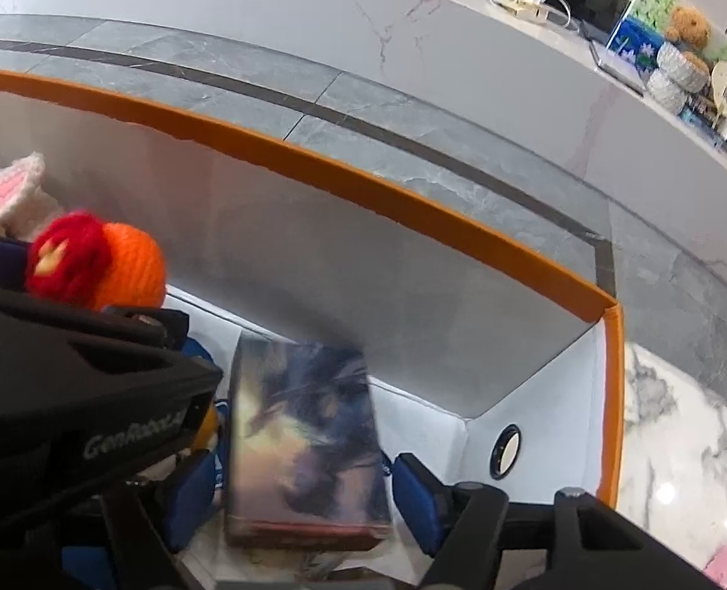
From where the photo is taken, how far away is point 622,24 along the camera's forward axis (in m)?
1.01

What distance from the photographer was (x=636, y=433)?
26.4 cm

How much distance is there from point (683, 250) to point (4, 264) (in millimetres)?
1553

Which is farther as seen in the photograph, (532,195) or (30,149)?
(532,195)

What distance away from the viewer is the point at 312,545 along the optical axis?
15.0 centimetres

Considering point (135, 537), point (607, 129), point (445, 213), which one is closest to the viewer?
point (135, 537)

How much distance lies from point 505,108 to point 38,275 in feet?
3.97

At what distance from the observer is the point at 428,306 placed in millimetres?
175

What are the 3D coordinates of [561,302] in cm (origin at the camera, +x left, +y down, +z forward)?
(-6.7, 0.1, 15.0)

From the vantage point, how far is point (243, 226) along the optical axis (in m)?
0.17

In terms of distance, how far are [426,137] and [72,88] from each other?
3.398 ft

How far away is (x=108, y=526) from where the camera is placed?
0.07 metres

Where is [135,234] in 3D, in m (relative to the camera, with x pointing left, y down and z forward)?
(0.075, -0.021, 0.142)

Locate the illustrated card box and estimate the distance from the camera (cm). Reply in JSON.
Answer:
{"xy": [307, 429], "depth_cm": 17.1}

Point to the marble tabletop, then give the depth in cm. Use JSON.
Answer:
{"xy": [691, 480], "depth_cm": 25.7}

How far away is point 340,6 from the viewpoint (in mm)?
1030

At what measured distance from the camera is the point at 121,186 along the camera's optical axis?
0.17m

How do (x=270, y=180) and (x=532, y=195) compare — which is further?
(x=532, y=195)

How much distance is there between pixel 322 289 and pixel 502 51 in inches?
42.36
